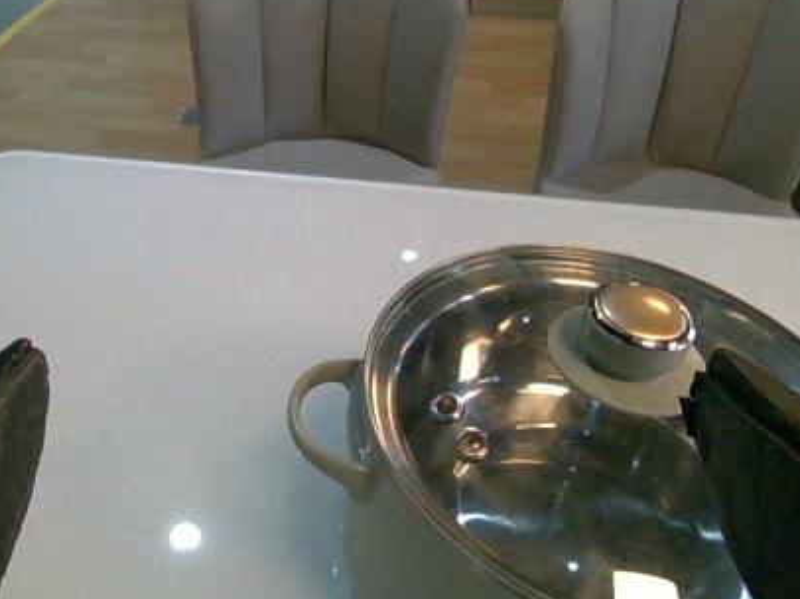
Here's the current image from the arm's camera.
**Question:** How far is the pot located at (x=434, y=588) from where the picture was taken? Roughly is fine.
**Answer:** 327mm.

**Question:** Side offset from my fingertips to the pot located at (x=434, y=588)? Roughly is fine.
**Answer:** Right 50mm.

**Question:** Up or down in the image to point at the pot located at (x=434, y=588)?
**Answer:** Down.

